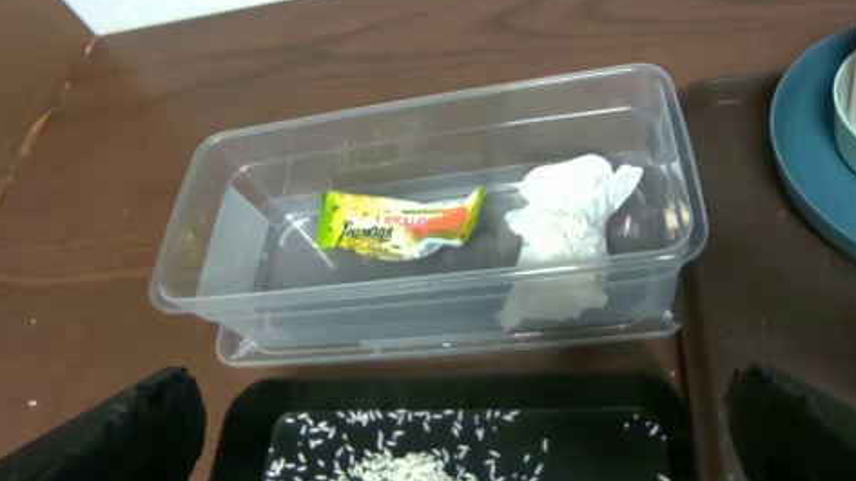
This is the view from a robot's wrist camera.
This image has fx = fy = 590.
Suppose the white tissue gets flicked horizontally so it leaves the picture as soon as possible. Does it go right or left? right
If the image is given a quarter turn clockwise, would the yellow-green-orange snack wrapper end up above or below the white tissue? above
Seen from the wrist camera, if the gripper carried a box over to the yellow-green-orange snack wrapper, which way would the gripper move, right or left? left
